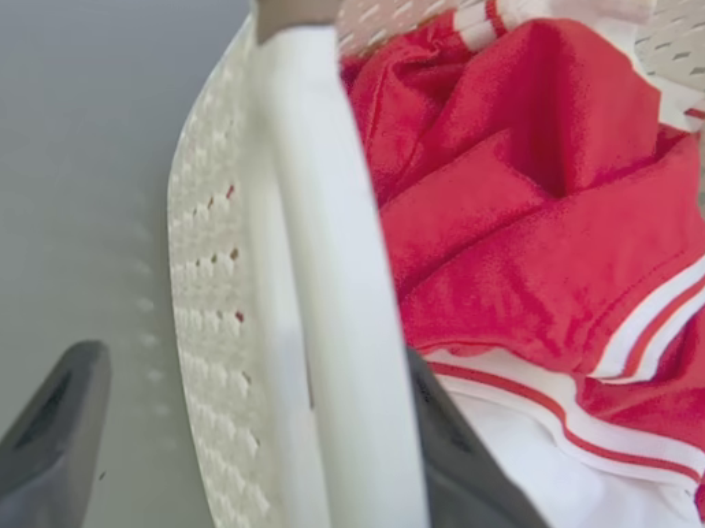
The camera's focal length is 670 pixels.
The spot at 456,134 has a depth from the camera of 8.1 inches.
From the spot at 481,199 to the spot at 522,41 it is 1.9 inches.
From where the picture was taken, the spot at 481,199 is about 7.7 inches away.
